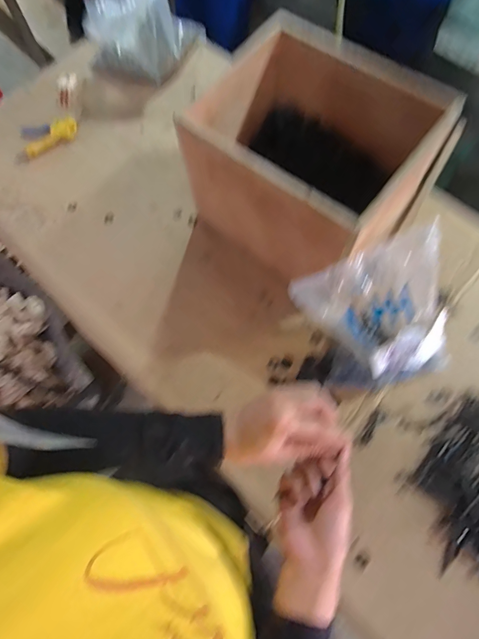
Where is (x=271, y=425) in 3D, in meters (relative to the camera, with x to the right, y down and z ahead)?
(0.032, 0.107, 0.374)

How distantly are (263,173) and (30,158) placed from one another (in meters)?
0.61

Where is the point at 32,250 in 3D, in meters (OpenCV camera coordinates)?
(-0.421, -0.141, 0.758)

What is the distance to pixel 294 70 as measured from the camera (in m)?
0.64

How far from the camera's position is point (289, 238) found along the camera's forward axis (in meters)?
0.67

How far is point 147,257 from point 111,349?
19.2 centimetres

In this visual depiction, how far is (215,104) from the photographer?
57.8cm

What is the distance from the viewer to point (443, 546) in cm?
53.3

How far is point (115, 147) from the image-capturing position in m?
0.83

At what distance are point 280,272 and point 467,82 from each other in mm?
1079

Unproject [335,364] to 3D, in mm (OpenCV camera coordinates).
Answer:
(161, 77, 625)

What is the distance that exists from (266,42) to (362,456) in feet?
2.21

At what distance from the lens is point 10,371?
136.6 centimetres

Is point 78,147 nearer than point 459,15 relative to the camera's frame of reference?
Yes

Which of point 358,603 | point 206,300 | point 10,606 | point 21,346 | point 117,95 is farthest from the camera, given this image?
point 21,346

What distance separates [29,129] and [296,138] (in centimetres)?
60.1

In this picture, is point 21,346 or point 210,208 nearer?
point 210,208

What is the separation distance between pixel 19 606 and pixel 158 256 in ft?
2.06

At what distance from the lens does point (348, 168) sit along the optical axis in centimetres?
67.0

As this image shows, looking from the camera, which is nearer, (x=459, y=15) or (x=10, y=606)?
(x=10, y=606)

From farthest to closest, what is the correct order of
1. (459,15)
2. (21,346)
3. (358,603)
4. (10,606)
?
(21,346) → (459,15) → (358,603) → (10,606)

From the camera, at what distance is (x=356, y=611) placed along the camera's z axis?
1.663 ft

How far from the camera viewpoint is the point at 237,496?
47.9cm
